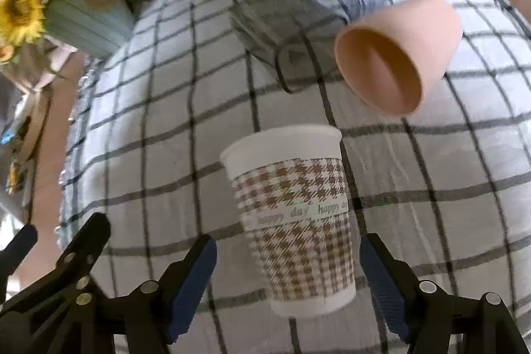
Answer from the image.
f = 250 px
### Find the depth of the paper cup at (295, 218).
10.7 cm.

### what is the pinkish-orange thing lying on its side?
it's a cup tipped over on its side.

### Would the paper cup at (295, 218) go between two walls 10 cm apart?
Yes.

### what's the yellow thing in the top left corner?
a sunflower

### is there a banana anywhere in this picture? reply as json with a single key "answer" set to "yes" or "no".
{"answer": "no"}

